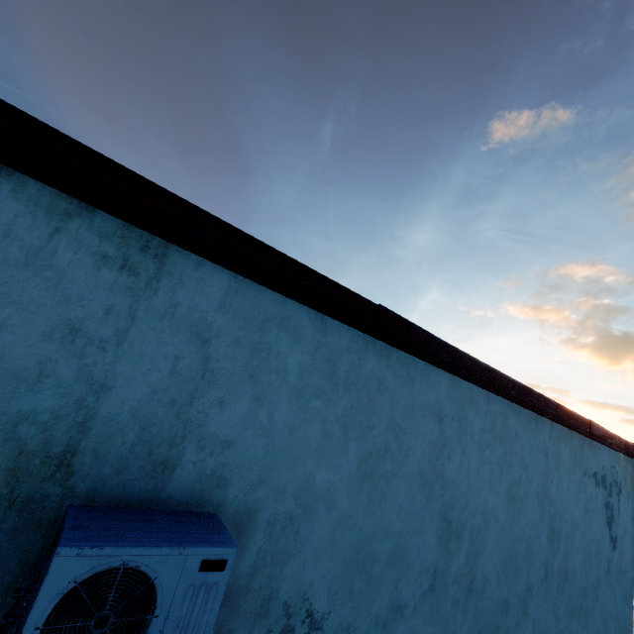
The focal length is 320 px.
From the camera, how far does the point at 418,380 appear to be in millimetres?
3090

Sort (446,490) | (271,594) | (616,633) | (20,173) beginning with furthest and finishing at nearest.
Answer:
(616,633), (446,490), (271,594), (20,173)

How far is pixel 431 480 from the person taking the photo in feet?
10.2

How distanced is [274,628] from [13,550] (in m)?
1.67

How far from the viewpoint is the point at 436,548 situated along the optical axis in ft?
10.2

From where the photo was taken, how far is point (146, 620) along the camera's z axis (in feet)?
4.74

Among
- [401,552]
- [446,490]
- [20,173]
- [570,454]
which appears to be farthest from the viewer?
[570,454]

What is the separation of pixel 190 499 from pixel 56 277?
1.45m

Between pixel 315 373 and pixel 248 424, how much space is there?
2.03 ft

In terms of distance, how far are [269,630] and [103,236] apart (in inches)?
107

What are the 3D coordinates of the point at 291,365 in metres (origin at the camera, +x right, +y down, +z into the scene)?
(-0.19, 0.35, 2.34)

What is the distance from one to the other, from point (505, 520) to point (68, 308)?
15.9 ft

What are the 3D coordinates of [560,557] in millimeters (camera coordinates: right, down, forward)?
(3473, 3431, 4527)

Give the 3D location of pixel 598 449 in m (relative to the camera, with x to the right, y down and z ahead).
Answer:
(4.96, 2.33, 5.57)

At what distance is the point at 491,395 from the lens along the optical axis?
3791mm

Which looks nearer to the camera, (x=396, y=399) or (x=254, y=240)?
(x=254, y=240)

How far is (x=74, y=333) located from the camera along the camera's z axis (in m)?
1.65

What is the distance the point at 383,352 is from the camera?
9.37 ft

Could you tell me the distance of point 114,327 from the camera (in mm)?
1748

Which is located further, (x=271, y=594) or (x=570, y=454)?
(x=570, y=454)

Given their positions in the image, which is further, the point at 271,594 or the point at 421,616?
the point at 421,616

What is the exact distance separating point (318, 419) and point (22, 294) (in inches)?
75.7

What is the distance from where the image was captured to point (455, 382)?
3410 millimetres
